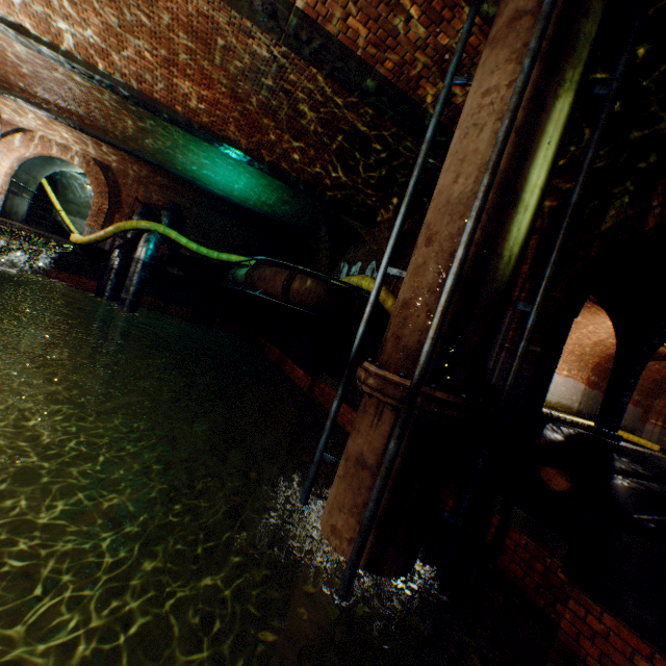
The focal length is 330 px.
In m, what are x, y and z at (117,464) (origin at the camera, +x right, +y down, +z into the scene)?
(-6.58, 4.01, 10.15)

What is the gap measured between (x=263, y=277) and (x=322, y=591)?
7870mm

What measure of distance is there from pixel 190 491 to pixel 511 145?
1069 cm

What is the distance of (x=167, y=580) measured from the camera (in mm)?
6660

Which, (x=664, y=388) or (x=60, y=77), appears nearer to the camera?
(x=60, y=77)

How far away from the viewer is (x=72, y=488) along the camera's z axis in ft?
27.3

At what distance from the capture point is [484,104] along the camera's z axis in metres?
3.04

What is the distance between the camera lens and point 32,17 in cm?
646

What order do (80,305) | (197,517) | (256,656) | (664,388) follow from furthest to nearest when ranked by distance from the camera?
1. (664,388)
2. (80,305)
3. (197,517)
4. (256,656)

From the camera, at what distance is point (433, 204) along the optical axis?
10.8ft

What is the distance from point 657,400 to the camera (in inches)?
773

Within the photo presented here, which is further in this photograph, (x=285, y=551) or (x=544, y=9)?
(x=285, y=551)

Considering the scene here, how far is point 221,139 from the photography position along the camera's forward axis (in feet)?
28.0

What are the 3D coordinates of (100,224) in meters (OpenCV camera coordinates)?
(-10.97, -5.13, 15.71)

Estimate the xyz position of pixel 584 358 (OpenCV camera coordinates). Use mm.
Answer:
(12393, 1257, 16422)

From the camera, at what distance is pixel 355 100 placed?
5.66 metres

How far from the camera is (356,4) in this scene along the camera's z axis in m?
4.04

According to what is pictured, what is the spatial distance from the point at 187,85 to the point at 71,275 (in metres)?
10.6

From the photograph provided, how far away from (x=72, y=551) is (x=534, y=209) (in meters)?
9.92

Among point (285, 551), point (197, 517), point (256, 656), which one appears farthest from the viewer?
point (197, 517)

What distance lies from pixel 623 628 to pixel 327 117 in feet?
27.2

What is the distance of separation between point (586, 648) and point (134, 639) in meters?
6.51

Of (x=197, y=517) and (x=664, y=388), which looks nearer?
(x=197, y=517)
